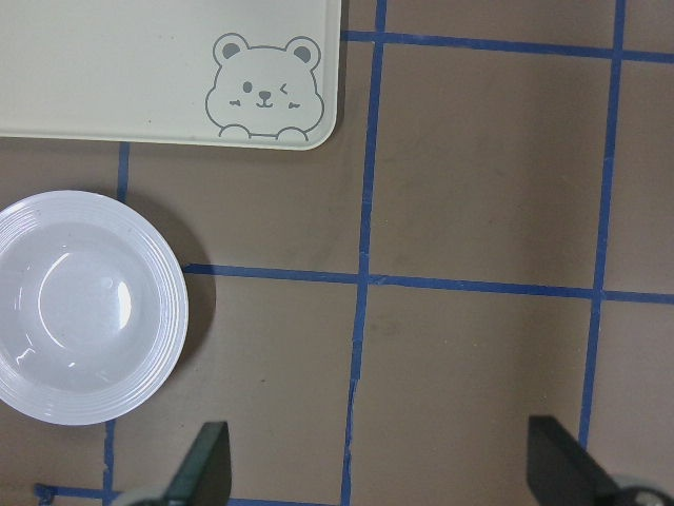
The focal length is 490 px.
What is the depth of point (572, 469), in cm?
11.8
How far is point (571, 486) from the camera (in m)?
0.119
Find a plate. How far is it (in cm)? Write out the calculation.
Location: (95, 294)
Edges: (93, 194), (93, 423)
Size in the image = 423 - 194 = 229 px
Actual size ≈ 21.9 cm
Distance = focal length × actual size / size in the image = 490 × 21.9 / 229 = 46.9 cm
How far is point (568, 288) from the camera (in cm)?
49.4
